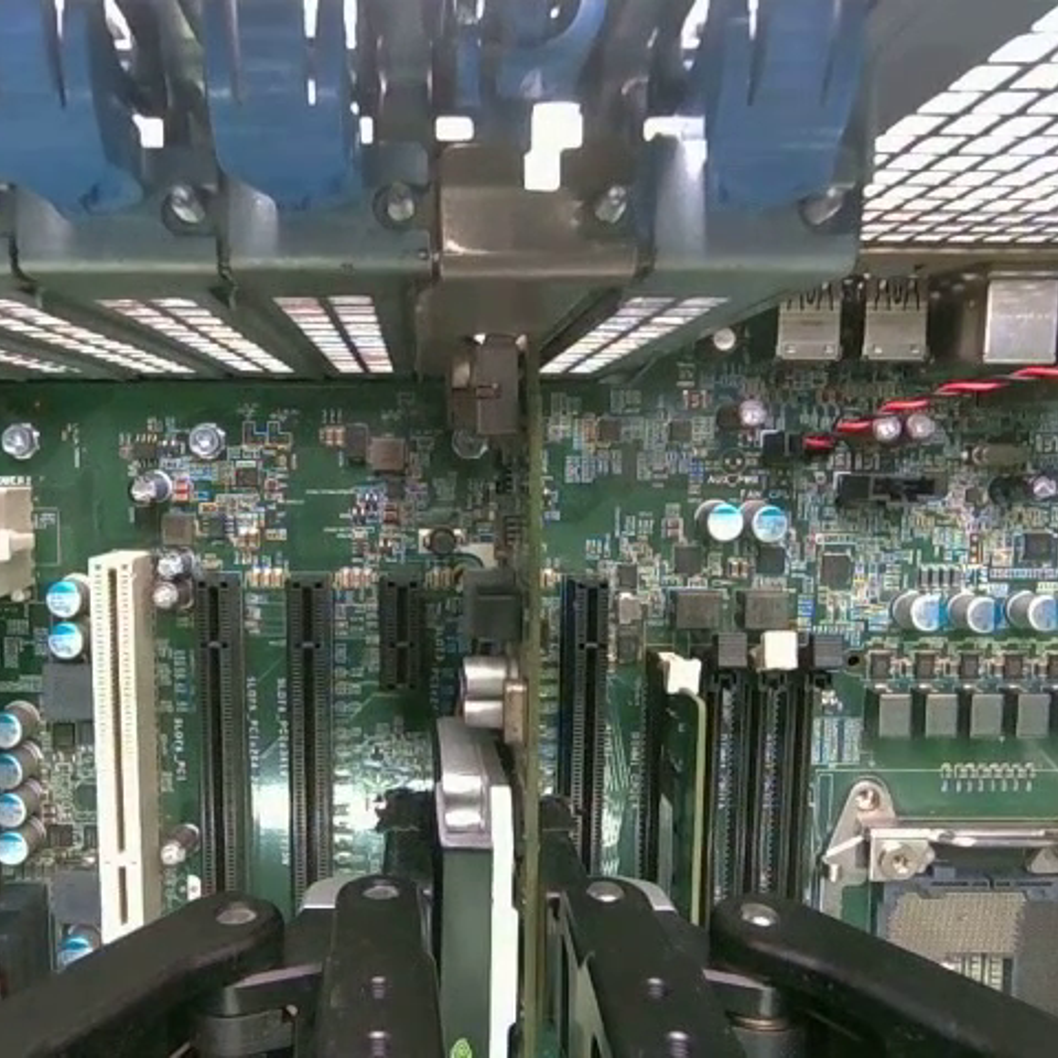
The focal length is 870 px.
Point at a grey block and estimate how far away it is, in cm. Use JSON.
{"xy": [67, 682], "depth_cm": 19.5}
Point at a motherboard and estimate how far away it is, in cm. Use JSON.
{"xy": [836, 684], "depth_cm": 19.9}
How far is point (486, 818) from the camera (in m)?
0.130
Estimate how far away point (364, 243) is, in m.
0.085
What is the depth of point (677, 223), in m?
0.084
